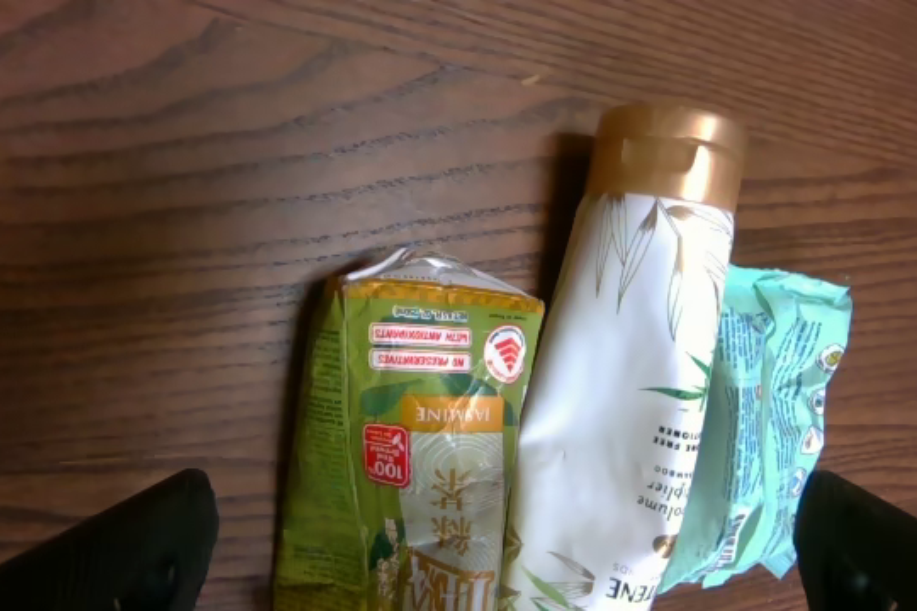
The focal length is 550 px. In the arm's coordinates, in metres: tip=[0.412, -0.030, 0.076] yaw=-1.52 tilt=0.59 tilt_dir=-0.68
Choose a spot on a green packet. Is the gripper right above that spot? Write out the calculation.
Green packet: pixel (423, 325)
Going straight down, the gripper lands at: (424, 443)
Offset right in the picture ≈ -0.001 m
Offset up in the picture ≈ 0.028 m
Picture right, in the arm's axes = (cos(yaw), sin(yaw)) = (cos(-1.52), sin(-1.52)) = (0.051, -0.999)
Picture up, in the arm's axes = (-sin(yaw), cos(yaw)) = (0.999, 0.051)
Move = offset right × picture right + offset up × picture up = -0.001 × (0.051, -0.999) + 0.028 × (0.999, 0.051) = (0.028, 0.002) m
Goal = tip + move = (0.412, -0.030) + (0.028, 0.002) = (0.440, -0.028) m
Length of the move = √(0.028² + 0.002²) = 0.028 m
Lined up (within 0.02 m)? 0.028 ≥ 0.02, so no
